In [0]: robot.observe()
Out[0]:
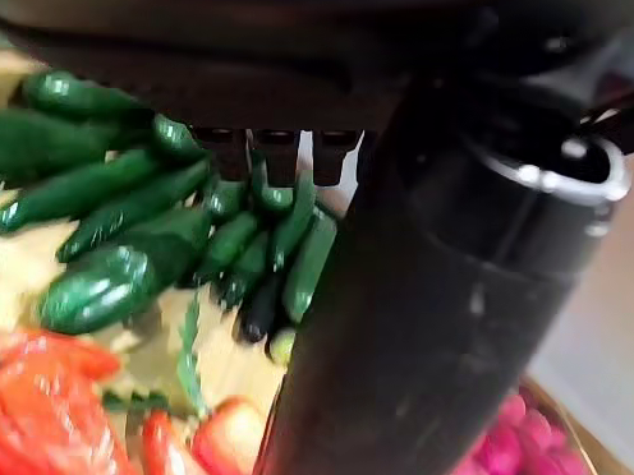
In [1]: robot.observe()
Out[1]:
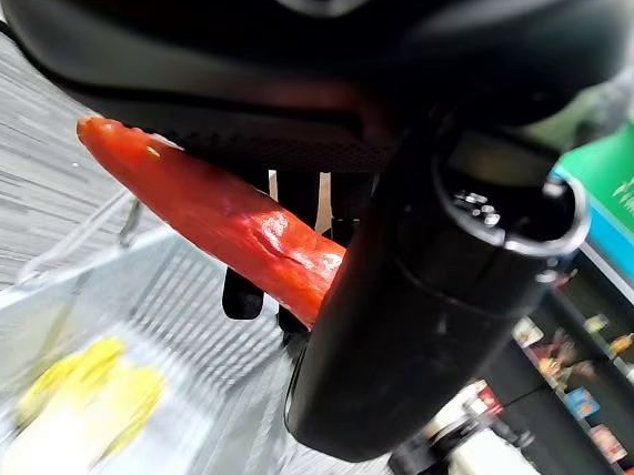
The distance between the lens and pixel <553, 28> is 4.3 cm.
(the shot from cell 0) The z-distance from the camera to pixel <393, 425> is 7.3 cm.
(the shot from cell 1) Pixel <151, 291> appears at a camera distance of 46.7 cm.
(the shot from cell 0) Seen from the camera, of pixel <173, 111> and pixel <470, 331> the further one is pixel <173, 111>.
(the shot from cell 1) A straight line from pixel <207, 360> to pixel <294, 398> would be 48.0 cm long.
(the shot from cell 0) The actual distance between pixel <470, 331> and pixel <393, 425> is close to 2.6 cm.
